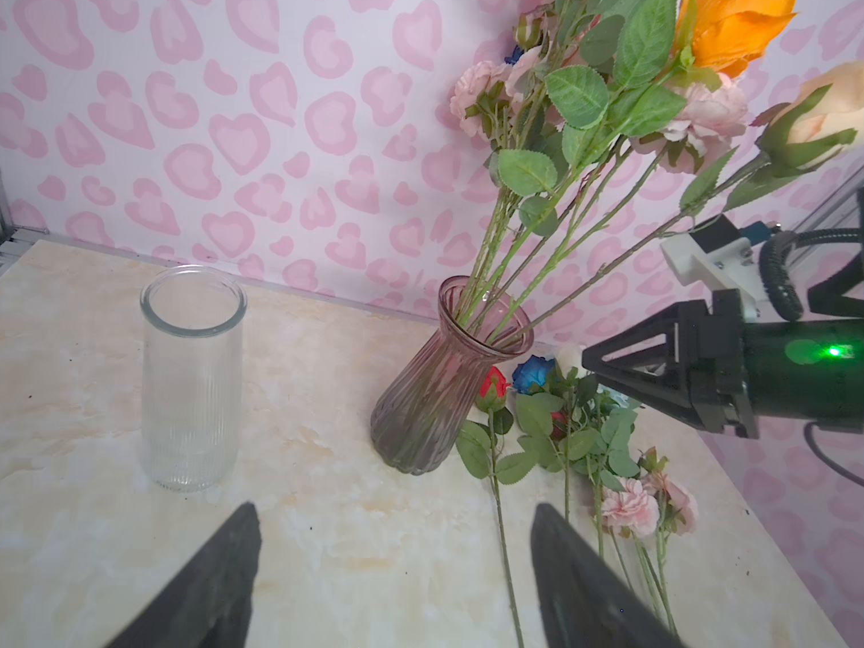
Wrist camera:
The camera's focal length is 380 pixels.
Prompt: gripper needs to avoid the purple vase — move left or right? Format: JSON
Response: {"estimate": "left"}

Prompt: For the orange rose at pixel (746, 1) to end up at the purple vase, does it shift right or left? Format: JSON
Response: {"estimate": "left"}

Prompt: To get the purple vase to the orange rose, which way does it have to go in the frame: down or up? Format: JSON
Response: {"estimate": "up"}

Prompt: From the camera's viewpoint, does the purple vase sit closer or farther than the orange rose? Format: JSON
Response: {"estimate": "farther"}

